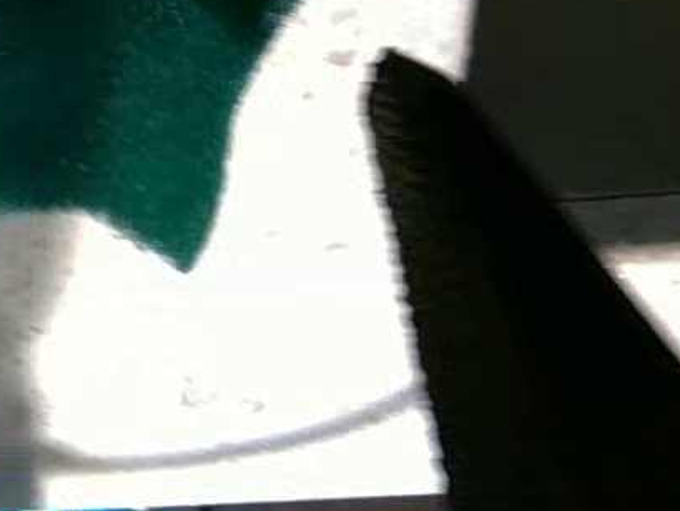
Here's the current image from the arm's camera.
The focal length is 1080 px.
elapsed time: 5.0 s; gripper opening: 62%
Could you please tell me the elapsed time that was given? The elapsed time given is 5.0 s.
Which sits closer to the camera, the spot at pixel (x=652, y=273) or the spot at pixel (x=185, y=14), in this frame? The spot at pixel (x=185, y=14)
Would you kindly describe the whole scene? A very bright, overexposed white surface fills the middle of the view, with a few faint marks and a curved grey line near the bottom. A dark green, soft-looking item comes to a point at the upper left. On the right, a black tapered finger with a ridged edge stands in front of a dark grey area.
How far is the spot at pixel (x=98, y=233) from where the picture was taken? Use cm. 19.9 cm
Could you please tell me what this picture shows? It is a blurry close-up of a bright white surface with a green, fabric-like item at the upper left and a dark, ridged gripper finger reaching in from the right.
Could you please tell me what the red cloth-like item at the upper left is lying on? It's green, not red, and appears to be on a white surface.
